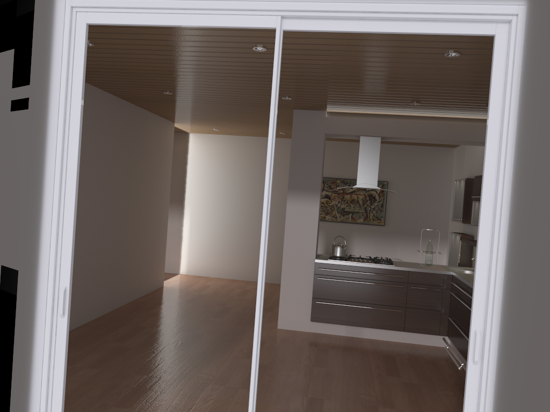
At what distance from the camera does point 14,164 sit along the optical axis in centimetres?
257

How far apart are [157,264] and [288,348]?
10.5 feet

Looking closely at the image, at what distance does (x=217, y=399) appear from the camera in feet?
12.3

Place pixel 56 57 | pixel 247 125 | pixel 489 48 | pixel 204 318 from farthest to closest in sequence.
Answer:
pixel 247 125, pixel 204 318, pixel 489 48, pixel 56 57

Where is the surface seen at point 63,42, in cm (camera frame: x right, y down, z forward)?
(-112, -87, 253)

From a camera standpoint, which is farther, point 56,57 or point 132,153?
point 132,153

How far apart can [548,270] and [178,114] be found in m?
5.62

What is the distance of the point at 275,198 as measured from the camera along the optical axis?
8.83m

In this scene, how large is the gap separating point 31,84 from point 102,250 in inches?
138

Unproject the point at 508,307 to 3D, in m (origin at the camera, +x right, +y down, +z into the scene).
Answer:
(1.09, 0.47, 2.22)

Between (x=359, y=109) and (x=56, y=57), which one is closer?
(x=56, y=57)

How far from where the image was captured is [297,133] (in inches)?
229

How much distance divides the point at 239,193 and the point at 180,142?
151 cm

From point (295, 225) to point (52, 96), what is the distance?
3.68 metres

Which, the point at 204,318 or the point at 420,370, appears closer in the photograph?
the point at 420,370

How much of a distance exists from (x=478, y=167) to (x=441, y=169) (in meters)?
2.19

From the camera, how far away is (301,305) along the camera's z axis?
5830 mm

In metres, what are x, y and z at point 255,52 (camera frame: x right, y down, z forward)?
(-0.14, -1.16, 3.59)

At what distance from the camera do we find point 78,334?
200 inches

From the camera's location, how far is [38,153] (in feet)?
8.38

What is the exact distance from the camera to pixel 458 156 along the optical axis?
803 cm

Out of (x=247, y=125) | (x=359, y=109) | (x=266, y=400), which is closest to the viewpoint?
(x=266, y=400)

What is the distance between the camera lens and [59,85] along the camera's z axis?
8.31 feet
